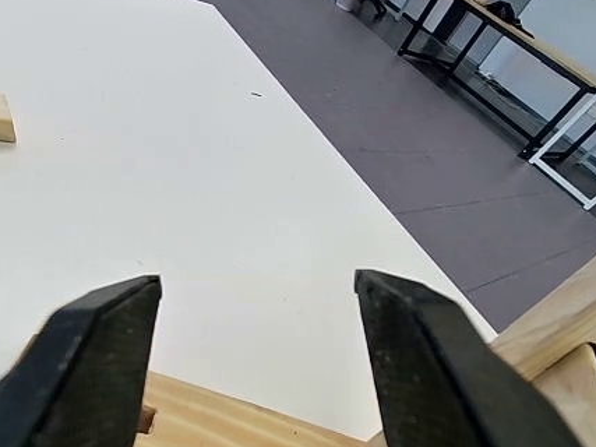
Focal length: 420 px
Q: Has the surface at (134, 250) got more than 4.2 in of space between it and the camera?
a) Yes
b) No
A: a)
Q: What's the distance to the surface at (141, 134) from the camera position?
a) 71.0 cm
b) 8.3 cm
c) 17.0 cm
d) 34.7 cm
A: d)
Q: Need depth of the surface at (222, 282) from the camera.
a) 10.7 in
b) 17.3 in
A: a)
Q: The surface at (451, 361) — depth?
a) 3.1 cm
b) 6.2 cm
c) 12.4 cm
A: b)
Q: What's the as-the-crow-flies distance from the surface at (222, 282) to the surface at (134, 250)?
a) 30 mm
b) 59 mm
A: b)
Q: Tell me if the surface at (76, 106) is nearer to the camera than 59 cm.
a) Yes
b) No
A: a)
